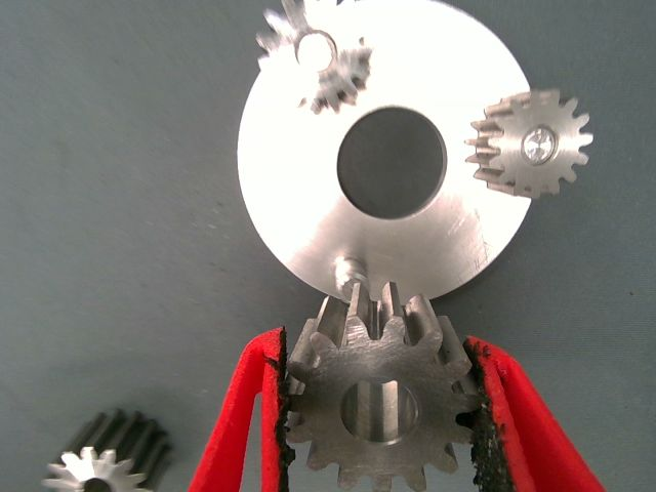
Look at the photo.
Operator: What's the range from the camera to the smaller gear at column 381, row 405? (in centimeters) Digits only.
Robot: 9.0
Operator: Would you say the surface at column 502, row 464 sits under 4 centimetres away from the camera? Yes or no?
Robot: No
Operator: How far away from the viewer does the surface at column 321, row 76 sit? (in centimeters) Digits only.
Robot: 14.8
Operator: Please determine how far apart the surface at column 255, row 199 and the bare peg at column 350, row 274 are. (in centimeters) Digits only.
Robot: 5.6
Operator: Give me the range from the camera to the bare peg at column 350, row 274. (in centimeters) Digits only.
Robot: 18.8
